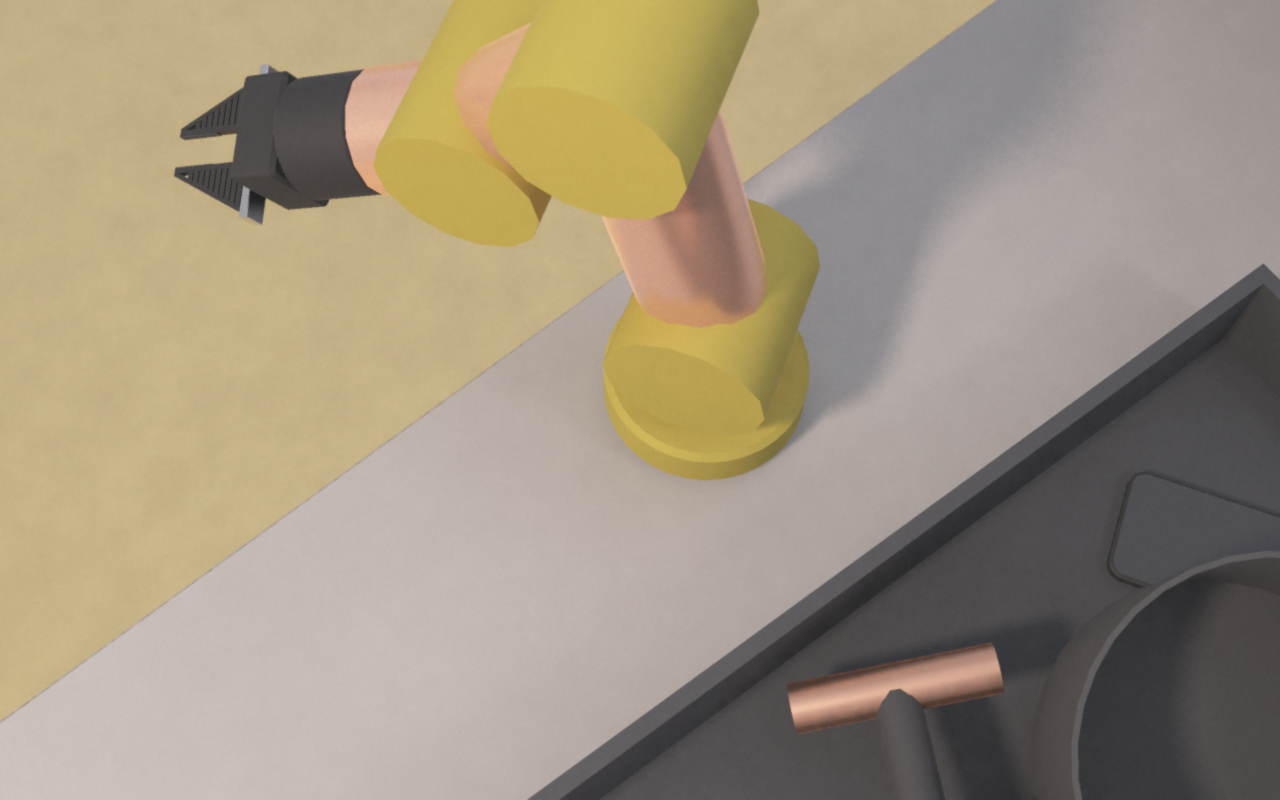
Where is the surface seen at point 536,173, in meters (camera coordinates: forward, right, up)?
(0.746, -0.047, 0.103)

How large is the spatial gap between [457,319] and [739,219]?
43.50 inches

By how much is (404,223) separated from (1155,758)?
1.27 metres

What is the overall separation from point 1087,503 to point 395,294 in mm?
1095

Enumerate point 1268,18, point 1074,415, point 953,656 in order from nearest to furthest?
point 953,656 → point 1074,415 → point 1268,18

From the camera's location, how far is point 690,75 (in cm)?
70.1

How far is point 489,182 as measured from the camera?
83.5cm

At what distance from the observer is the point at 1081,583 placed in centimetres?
95.0

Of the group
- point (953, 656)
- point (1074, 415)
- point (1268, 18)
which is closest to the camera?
point (953, 656)

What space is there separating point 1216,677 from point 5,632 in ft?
4.26

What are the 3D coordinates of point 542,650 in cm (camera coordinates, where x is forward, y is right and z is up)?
(93.2, -5.5, -14.2)

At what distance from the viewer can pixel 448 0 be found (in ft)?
6.83

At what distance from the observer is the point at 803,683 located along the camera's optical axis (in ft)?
2.85

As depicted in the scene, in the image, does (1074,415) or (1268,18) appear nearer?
(1074,415)

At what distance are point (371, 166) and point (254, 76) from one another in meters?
0.10

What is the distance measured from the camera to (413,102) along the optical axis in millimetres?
840

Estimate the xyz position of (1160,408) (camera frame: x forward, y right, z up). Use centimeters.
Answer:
(99.8, 31.6, -0.5)

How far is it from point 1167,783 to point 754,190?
442 mm

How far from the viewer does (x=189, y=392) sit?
72.63 inches

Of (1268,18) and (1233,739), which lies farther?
(1268,18)

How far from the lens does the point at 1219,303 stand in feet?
3.11

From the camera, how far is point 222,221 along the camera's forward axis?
1939 millimetres
